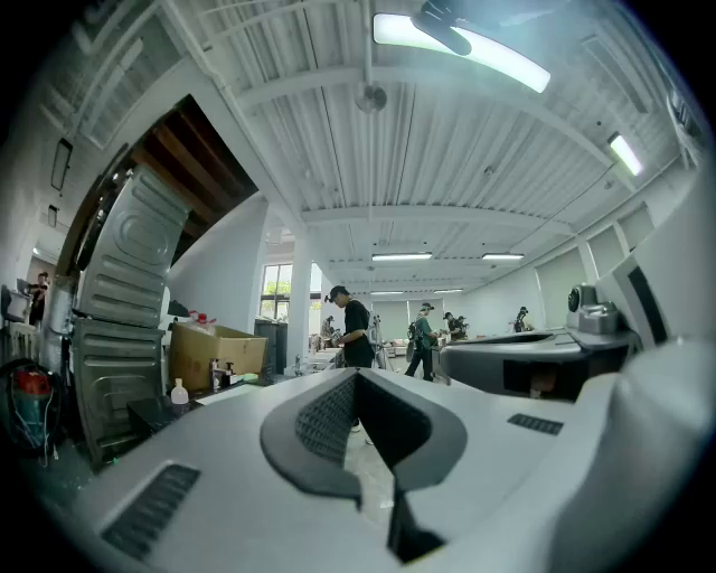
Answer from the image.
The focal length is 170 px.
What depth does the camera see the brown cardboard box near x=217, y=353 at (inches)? 32.1 inches
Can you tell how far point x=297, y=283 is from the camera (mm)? 2434 millimetres
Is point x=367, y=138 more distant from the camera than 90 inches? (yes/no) no
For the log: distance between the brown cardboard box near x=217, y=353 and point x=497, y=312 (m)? 5.759 metres
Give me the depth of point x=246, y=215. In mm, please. 1773 millimetres
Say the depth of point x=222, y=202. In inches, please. 59.5 inches
